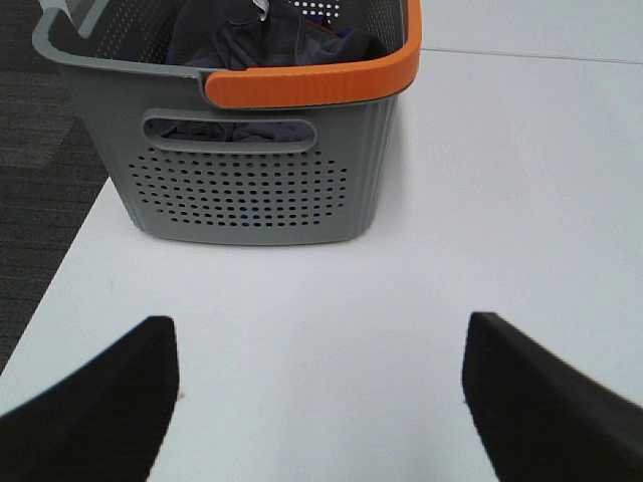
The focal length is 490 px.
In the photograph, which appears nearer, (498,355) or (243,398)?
(498,355)

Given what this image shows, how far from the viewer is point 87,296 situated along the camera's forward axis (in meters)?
0.425

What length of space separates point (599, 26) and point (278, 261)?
63.9 centimetres

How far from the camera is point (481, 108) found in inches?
24.04

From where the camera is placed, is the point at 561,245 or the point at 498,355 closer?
the point at 498,355

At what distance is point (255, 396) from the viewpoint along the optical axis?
0.370 m

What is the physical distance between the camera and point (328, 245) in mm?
464

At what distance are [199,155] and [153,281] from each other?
137 millimetres

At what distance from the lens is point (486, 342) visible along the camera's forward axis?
0.107m

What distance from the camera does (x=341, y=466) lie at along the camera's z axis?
0.338 metres

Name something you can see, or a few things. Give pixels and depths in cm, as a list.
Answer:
- dark charcoal towel (270, 40): 54.2 cm

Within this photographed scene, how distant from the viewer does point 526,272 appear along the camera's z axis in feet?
1.471

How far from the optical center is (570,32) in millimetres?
737

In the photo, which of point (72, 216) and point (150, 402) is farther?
point (72, 216)

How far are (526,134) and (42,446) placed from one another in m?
0.598

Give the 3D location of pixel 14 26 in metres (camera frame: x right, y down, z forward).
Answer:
(-1.293, -0.818, 2.120)

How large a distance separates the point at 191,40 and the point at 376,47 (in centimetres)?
20.5

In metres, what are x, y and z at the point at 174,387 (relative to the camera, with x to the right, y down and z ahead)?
(-0.034, 0.039, 0.117)
